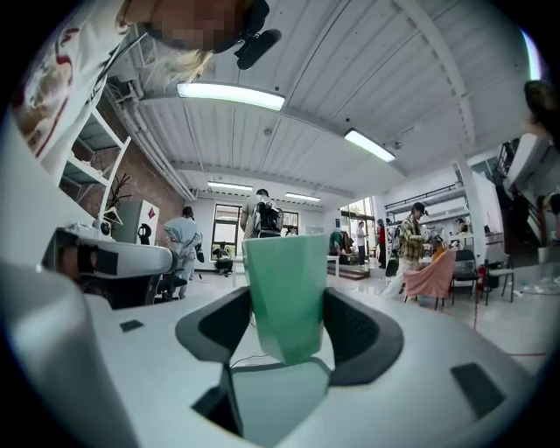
Question: Tell me the distance between the camera and the ribbed ceiling at pixel (x=290, y=131). (Unit: m)
Answer: 2.07 m or so.

Question: Judge whether pixel (x=364, y=109) lies more than 0.85 m away from the camera.
Answer: yes

Question: In the actual world, pixel (x=280, y=166) is how far from pixel (x=342, y=110)? (Unit: m)
Answer: Around 1.90 m, point to point.

Question: Which of pixel (x=292, y=175) and pixel (x=342, y=110) is at the greater distance from the camera?
Answer: Pixel (x=292, y=175) is the farther one.

Question: How much distance separates the camera from pixel (x=325, y=116)? (Unit: m)
Answer: Estimated at 1.70 m.

Question: Is pixel (x=280, y=166) or is pixel (x=386, y=143) the farther one from the camera?
Answer: Pixel (x=280, y=166) is further away.

Question: Please tell me the depth of pixel (x=274, y=101) as seen from the camera. (Unit: m)
Answer: It's about 1.19 m away.

